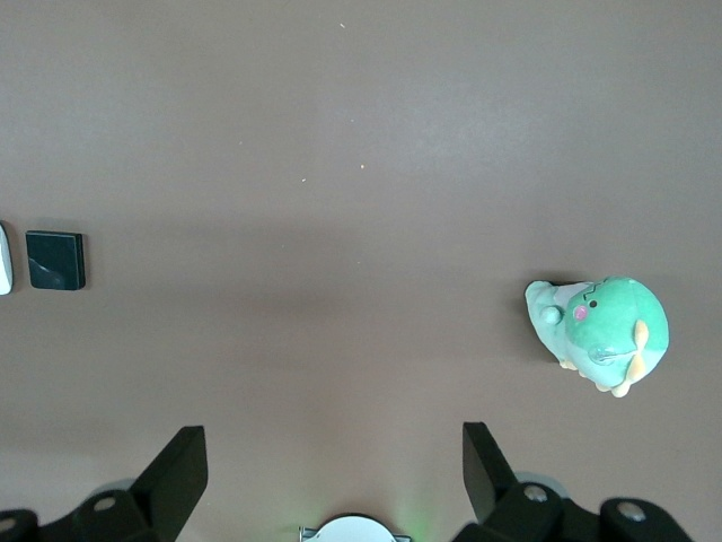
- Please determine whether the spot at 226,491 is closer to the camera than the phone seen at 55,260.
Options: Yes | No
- No
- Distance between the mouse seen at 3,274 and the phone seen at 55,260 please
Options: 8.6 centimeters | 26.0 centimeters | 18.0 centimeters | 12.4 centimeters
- 8.6 centimeters
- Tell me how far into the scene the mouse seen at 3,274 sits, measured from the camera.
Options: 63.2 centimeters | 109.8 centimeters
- 63.2 centimeters
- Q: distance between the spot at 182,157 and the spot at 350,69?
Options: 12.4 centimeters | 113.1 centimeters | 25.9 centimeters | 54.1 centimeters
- 25.9 centimeters
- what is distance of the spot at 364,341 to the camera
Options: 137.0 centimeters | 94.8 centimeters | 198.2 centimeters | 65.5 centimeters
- 65.5 centimeters
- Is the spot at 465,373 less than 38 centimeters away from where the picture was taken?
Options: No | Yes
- No
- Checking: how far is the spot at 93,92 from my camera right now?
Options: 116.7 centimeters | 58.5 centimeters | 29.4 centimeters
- 58.5 centimeters
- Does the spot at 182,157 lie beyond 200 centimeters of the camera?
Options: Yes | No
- No
